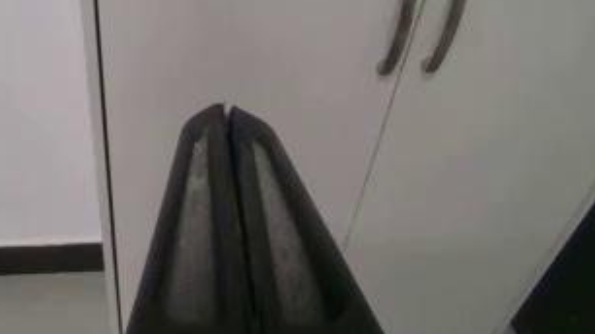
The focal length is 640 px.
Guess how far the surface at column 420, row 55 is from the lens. 21.1 inches
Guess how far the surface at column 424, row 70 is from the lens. 21.6 inches
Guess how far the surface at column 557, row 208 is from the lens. 28.6 inches
